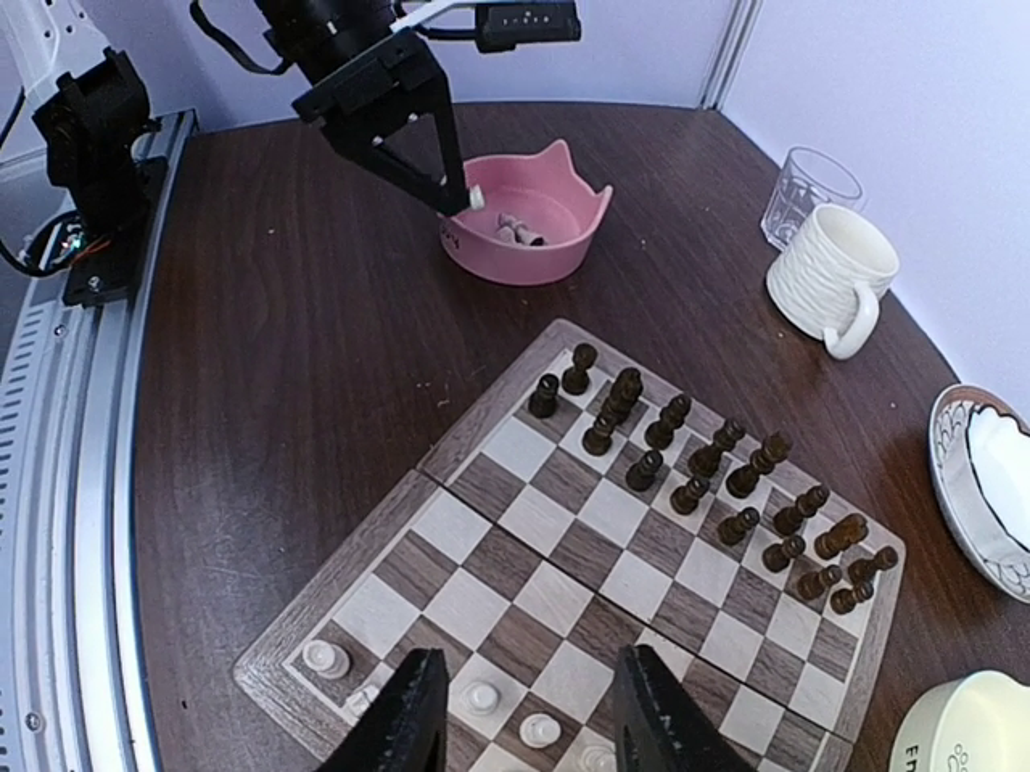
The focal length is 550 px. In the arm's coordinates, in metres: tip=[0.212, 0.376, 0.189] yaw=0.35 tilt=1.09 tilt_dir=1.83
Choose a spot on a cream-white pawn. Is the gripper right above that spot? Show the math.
Cream-white pawn: at (538, 730)
Where the gripper would land: (478, 717)
Error right in the picture ~ 0.026 m
Error up in the picture ~ -0.006 m
Picture right, in the arm's axes = (cos(yaw), sin(yaw)) = (cos(0.35), sin(0.35)) = (0.939, 0.343)
Picture up, in the arm's axes = (-sin(yaw), cos(yaw)) = (-0.343, 0.939)
Move = error right * picture right + error up * picture up = 0.026 * (0.939, 0.343) + (-0.006) * (-0.343, 0.939) = (0.026, 0.003) m
New position = tip + move = (0.212, 0.376) + (0.026, 0.003) = (0.238, 0.379) m
Length of the move = sqrt(0.026**2 + 0.003**2) = 0.026 m
Lined up (within 0.02 m)? 0.026 >= 0.02, so no
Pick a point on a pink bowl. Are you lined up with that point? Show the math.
Pink bowl: at (538, 188)
Where the gripper would land: (478, 717)
Error right in the picture ~ 0.036 m
Error up in the picture ~ 0.403 m
Picture right, in the arm's axes = (cos(yaw), sin(yaw)) = (cos(0.35), sin(0.35)) = (0.939, 0.343)
Picture up, in the arm's axes = (-sin(yaw), cos(yaw)) = (-0.343, 0.939)
Move = error right * picture right + error up * picture up = 0.036 * (0.939, 0.343) + 0.403 * (-0.343, 0.939) = (-0.104, 0.391) m
New position = tip + move = (0.212, 0.376) + (-0.104, 0.391) = (0.108, 0.767) m
Length of the move = sqrt((-0.104)**2 + 0.391**2) = 0.405 m
Lined up (within 0.02 m)? 0.405 >= 0.02, so no
